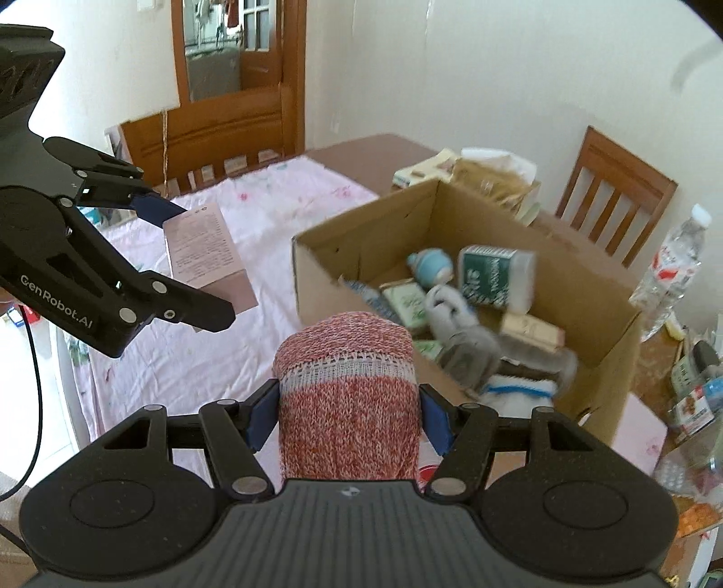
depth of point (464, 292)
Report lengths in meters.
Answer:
Its depth is about 0.368m.
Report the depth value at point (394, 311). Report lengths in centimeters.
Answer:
Around 34.2cm.
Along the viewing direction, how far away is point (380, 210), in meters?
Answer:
Its depth is about 0.333m.
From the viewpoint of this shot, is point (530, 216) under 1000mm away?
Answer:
yep
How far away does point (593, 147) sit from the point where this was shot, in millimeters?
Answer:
841mm or so.
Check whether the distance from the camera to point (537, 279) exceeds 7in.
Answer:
yep
